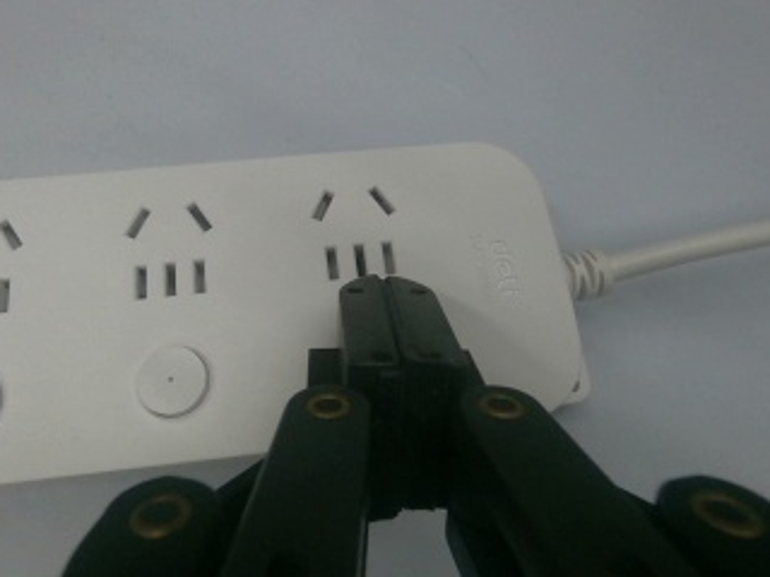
From the viewpoint of this photo, the white power strip is 11 centimetres away.
Along the camera's viewing axis, the round button near x=169, y=378 is 11 centimetres out.
